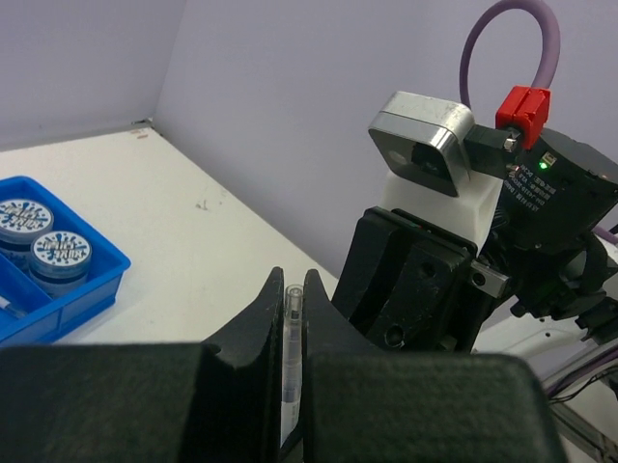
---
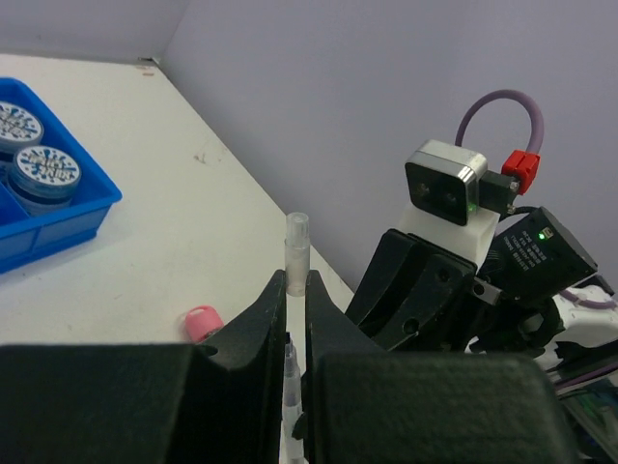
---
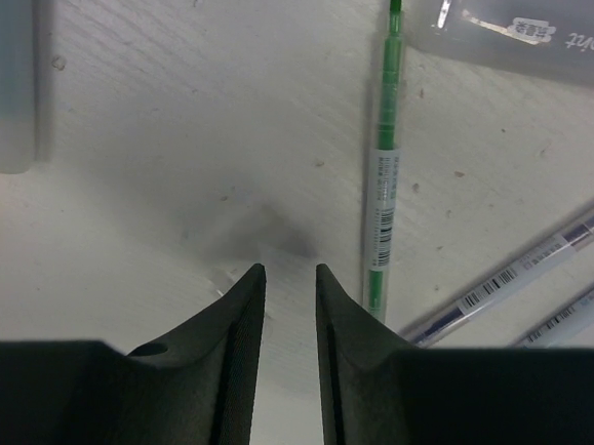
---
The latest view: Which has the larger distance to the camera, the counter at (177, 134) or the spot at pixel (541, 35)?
counter at (177, 134)
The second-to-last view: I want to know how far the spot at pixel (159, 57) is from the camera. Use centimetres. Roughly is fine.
85
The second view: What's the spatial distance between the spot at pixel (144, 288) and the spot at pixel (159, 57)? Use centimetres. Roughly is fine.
62
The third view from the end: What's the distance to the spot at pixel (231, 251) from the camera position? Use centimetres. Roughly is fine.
71
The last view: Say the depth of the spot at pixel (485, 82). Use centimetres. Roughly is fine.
13
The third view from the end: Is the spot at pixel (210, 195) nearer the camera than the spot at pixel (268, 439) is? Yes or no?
no
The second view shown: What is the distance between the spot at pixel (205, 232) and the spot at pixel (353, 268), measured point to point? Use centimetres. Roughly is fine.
34
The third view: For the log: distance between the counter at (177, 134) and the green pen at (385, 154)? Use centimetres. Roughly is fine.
7
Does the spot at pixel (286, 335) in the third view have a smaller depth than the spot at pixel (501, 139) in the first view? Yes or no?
no
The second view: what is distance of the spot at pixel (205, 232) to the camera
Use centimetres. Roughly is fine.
61
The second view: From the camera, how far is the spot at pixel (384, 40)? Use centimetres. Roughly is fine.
65
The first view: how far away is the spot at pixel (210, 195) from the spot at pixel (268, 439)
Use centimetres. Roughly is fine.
77
